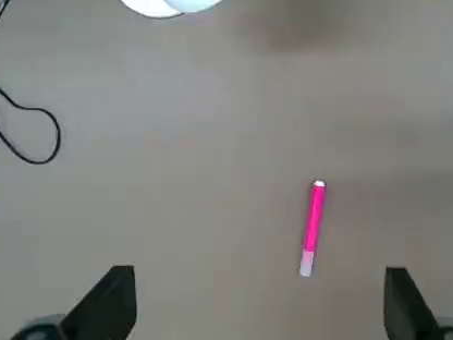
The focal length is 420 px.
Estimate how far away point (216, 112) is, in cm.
57.5
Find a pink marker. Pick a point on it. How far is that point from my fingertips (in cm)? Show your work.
Where the fingertips would meet: at (262, 274), depth ≈ 15.6 cm
Pink marker: at (313, 227), depth ≈ 57.6 cm
Ahead = object depth − fingertip depth = 57.6 − 15.6 = 42.0 cm
Right of the fingertips ≈ 4.6 cm
Down from the fingertips ≈ 7.2 cm
Distance = √(ahead² + right² + down²) = √(42.0² + 4.6² + 7.2²) = 42.9 cm
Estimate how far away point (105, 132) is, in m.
0.575
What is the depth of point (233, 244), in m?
0.587
